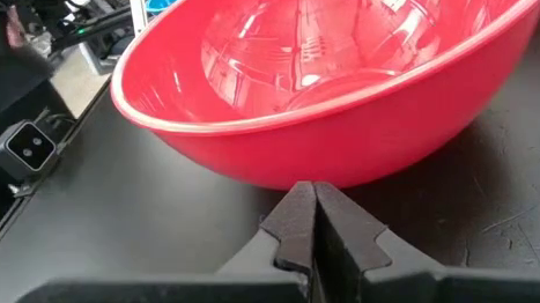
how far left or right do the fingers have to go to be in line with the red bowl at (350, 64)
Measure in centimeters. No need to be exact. About 6 centimeters to the right.
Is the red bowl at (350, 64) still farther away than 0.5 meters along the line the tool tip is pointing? No
